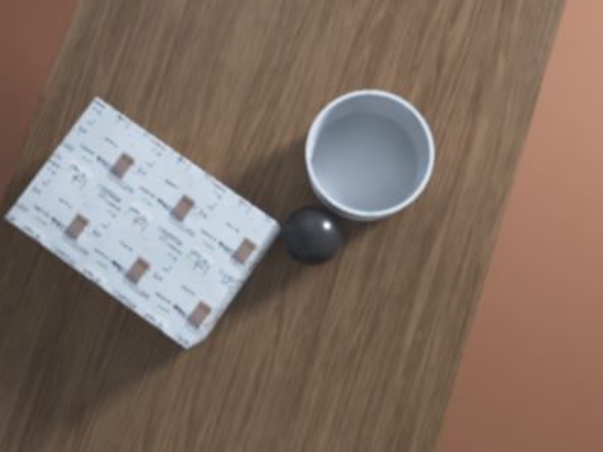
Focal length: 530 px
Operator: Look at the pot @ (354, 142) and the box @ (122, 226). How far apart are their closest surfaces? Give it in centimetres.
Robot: About 5.6 cm
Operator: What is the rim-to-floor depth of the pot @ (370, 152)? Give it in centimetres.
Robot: About 6.2 cm
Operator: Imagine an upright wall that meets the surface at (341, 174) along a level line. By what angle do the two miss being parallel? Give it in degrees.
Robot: About 90°
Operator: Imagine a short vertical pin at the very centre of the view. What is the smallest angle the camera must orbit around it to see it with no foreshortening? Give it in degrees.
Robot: About 85°
